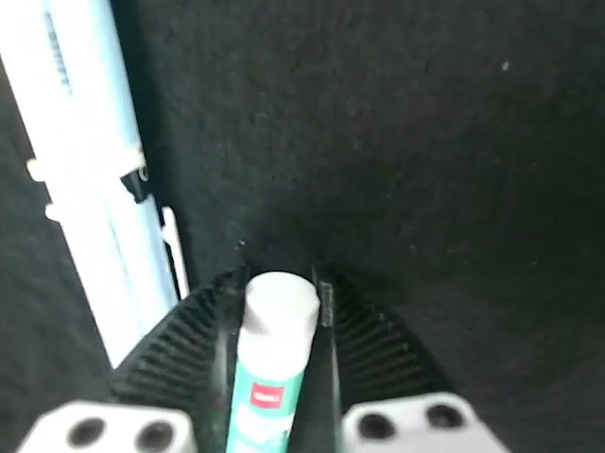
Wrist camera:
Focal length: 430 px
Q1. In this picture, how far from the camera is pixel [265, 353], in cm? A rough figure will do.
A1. Approx. 12 cm.

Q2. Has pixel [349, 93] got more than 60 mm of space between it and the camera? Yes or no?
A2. Yes.

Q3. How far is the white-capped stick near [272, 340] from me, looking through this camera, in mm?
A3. Approx. 114 mm.

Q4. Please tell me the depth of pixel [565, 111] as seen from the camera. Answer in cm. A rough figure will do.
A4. Approx. 10 cm.

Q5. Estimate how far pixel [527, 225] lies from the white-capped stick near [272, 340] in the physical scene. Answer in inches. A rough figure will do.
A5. Approx. 3 in.

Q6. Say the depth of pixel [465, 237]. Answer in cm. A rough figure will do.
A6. Approx. 11 cm.

